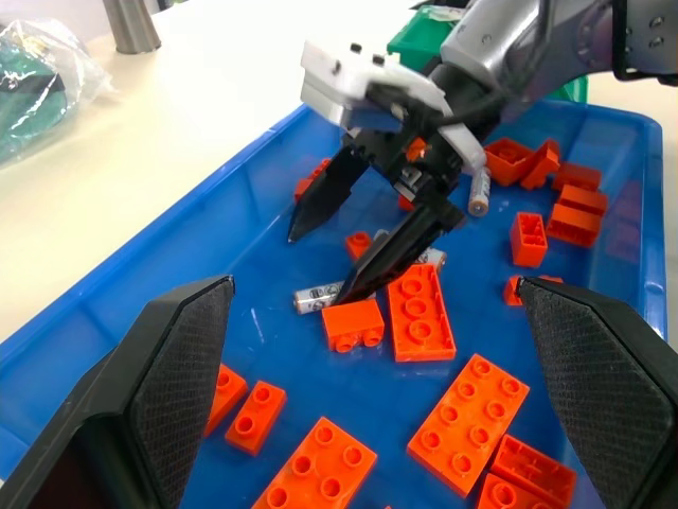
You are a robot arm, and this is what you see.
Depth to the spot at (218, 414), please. 184 mm.
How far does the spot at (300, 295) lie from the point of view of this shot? 229 mm.
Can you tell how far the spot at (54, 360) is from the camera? 169 mm.
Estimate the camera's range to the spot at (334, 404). 195 mm.
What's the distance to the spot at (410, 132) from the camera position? 195 mm.
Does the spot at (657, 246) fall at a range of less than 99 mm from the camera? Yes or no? No.
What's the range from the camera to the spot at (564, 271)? 248 mm.
